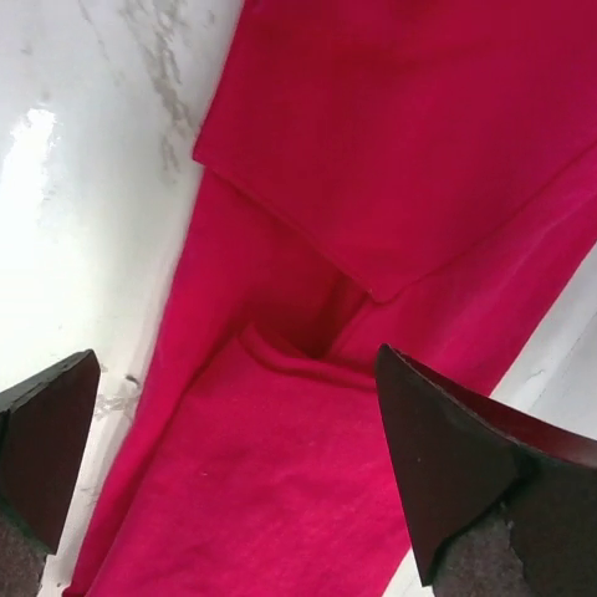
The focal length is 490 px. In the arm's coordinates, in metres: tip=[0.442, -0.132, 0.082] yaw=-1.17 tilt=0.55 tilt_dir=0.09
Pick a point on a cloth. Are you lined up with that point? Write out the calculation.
Cloth: at (416, 162)
Where the gripper would land: (211, 300)
Offset right in the picture ~ 0.072 m
Offset up in the picture ~ 0.055 m
Picture right, in the arm's axes = (cos(yaw), sin(yaw)) = (cos(-1.17), sin(-1.17)) = (0.390, -0.921)
Picture up, in the arm's axes = (-sin(yaw), cos(yaw)) = (0.921, 0.390)
Move = offset right * picture right + offset up * picture up = 0.072 * (0.390, -0.921) + 0.055 * (0.921, 0.390) = (0.079, -0.045) m
Goal = tip + move = (0.442, -0.132) + (0.079, -0.045) = (0.521, -0.177) m
Length of the move = sqrt(0.079**2 + (-0.045)**2) = 0.091 m
Lined up (within 0.02 m)? 0.091 >= 0.02, so no
